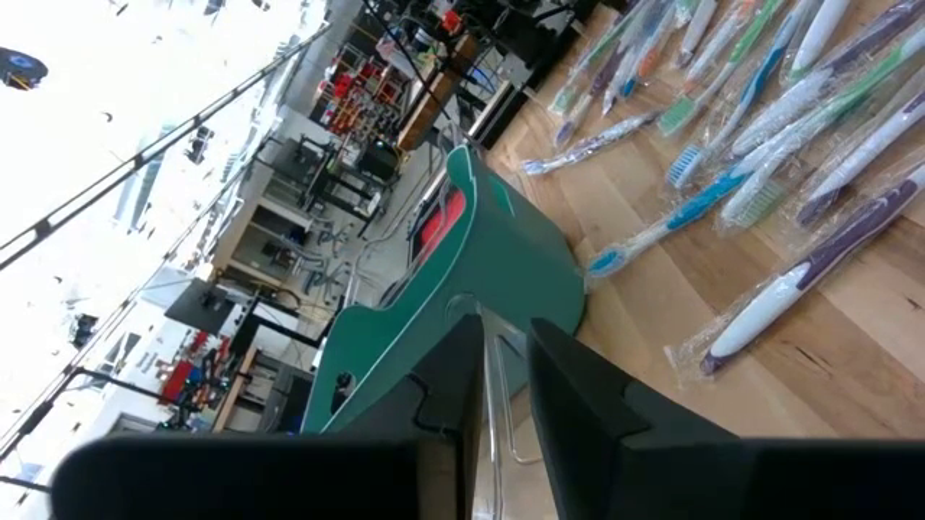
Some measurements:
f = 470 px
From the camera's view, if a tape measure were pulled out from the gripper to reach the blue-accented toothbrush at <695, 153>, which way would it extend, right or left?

Right.

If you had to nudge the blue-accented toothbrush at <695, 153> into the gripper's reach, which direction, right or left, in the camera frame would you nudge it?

Left.

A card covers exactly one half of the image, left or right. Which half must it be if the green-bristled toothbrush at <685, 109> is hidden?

Right.

